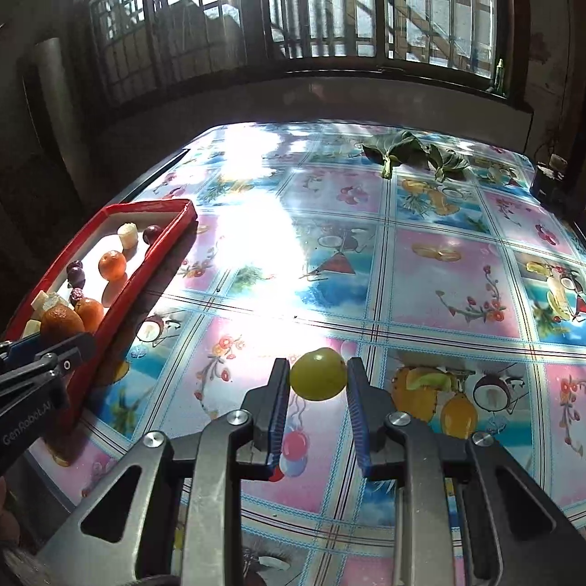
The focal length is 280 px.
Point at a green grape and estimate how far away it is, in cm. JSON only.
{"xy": [318, 377], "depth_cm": 11.4}
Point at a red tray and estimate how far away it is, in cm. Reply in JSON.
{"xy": [139, 210], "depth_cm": 34.0}
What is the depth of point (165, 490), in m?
0.053
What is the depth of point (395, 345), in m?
0.202
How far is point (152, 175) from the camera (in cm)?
46.8
